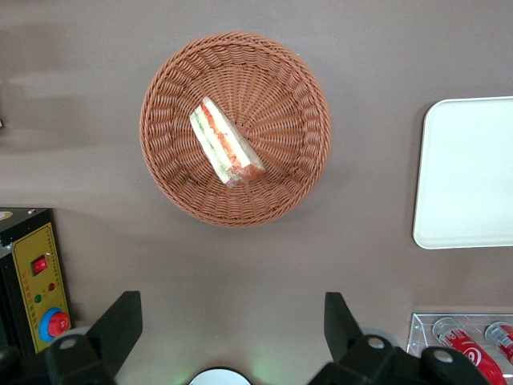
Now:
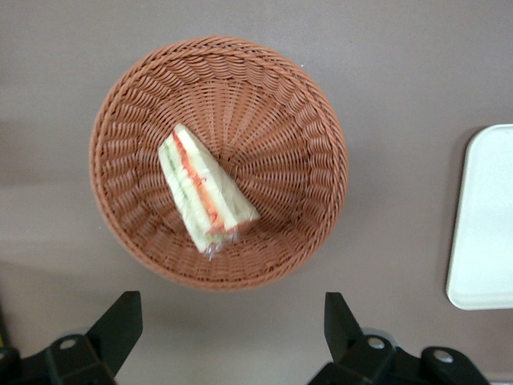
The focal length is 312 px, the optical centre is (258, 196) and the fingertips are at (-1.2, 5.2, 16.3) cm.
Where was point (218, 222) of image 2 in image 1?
[237, 162]
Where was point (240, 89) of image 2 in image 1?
[251, 71]
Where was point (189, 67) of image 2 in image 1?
[214, 55]
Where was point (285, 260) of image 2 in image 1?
[284, 202]
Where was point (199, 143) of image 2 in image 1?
[221, 112]
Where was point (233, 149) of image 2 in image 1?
[246, 117]
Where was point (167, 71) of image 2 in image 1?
[199, 57]
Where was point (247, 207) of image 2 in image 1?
[256, 157]
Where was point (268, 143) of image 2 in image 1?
[272, 113]
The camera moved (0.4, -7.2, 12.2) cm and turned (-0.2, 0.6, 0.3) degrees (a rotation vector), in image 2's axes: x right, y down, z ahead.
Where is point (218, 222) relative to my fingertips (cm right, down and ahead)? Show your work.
Match in image 1: (237, 162)
Lens distortion: small
Corrected for the turn = (237, 162) rotated by (0.2, -0.6, -0.3) degrees = (234, 161)
Shift in y = 161 - 222 = -61 px
Pixels from centre = 161 - 196 = -35 px
Depth = (focal length · move down - pixels from centre · move ahead) / shift = (312 · (-7.2) - (-35) · 12.2) / (-61) = (-2246.4 - (-427)) / (-61) = -1819.4 / (-61) = 29.8 cm
Right of the camera = (x - centre x) · depth / focal length = (218 - 258) · 29.8 / 312 = -3.8 cm
Down from the camera = (y - centre y) · depth / focal length = (222 - 196) · 29.8 / 312 = 2.5 cm
From the fingertips = (right, down, depth) - fingertips = (-3.8, 2.5, 29.8) - (-1.2, 5.2, 16.3) = (-2.6, -2.7, 13.5) cm
Is that point where the fingertips would close? no
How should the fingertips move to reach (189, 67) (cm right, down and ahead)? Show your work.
Match in image 1: (214, 55)
Lens distortion: small
Corrected for the turn = (214, 55) rotated by (0.2, -0.6, -0.3) degrees = (210, 54)
Shift in x = 210 - 189 = 21 px
Pixels from centre = 210 - 258 = -48 px
Depth = (focal length · move right - pixels from centre · move ahead) / shift = (312 · 0.4 - (-48) · 12.2) / 21 = (124.8 - (-585.6)) / 21 = 710.4 / 21 = 33.8 cm
Right of the camera = (x - centre x) · depth / focal length = (189 - 258) · 33.8 / 312 = -7.5 cm
Down from the camera = (y - centre y) · depth / focal length = (67 - 196) · 33.8 / 312 = -14.0 cm
From the fingertips = (right, down, depth) - fingertips = (-7.5, -14.0, 33.8) - (-1.2, 5.2, 16.3) = (-6.3, -19.2, 17.5) cm
Is that point where the fingertips would close? no
